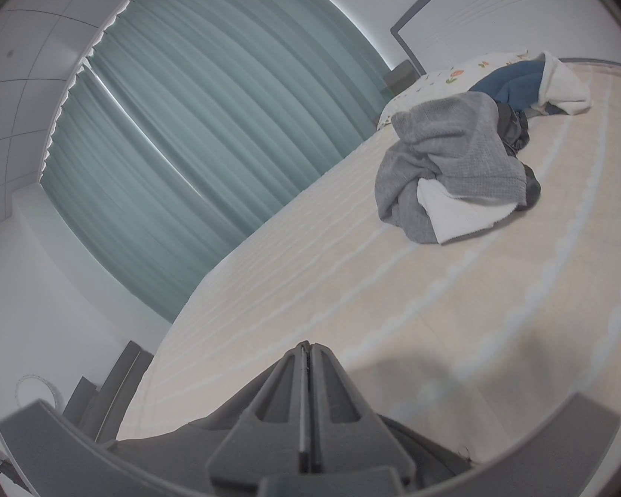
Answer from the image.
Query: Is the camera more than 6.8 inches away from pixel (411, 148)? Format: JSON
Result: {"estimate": true}
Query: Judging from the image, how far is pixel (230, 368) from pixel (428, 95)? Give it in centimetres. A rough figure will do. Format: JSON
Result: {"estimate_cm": 102}
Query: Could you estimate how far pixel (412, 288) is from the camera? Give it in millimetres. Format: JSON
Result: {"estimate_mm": 196}
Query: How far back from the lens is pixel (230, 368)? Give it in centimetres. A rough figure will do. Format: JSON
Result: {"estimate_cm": 30}
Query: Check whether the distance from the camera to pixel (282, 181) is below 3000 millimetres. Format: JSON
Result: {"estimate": true}
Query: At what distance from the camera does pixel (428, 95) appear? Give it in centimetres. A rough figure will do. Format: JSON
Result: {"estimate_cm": 55}
